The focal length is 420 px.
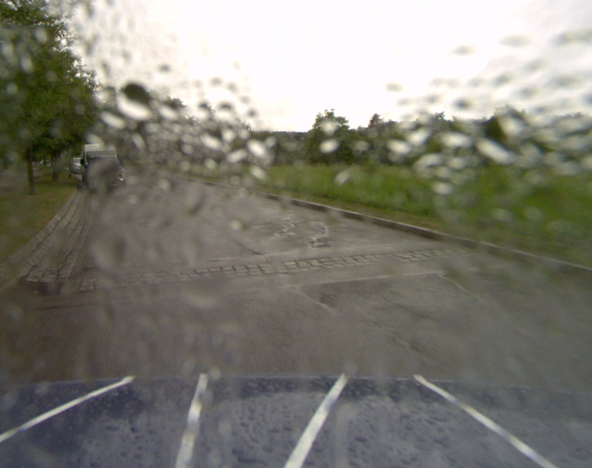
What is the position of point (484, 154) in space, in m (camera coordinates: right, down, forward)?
(19.05, -8.71, 48.30)

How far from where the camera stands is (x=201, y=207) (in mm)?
12175

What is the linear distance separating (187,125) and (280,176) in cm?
2590

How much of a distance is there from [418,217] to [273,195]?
575cm

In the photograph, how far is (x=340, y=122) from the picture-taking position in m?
46.2

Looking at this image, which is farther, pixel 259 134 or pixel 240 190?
pixel 259 134

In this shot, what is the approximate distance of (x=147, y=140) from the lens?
37.3m

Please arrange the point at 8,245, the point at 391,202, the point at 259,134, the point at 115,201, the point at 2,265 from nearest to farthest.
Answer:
1. the point at 2,265
2. the point at 8,245
3. the point at 391,202
4. the point at 115,201
5. the point at 259,134

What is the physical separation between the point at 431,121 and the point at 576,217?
44.9 metres

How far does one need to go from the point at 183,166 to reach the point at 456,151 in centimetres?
2961

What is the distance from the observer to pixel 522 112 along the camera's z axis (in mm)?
53695

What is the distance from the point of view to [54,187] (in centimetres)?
1657

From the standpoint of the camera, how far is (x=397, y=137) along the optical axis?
158 feet

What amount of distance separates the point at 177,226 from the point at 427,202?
575 cm

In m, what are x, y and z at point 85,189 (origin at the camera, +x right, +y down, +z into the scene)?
(-10.61, -2.10, 19.36)

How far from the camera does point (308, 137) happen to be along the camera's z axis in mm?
49313

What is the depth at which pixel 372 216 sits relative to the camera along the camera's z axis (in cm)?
1013

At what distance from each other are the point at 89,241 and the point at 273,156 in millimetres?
38464

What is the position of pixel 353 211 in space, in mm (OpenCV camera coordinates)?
(1323, -594, 10970)

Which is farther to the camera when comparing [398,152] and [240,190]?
[398,152]

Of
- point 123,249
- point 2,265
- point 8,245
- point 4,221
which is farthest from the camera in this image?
point 4,221

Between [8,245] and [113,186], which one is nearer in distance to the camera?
[8,245]

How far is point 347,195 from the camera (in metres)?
13.3
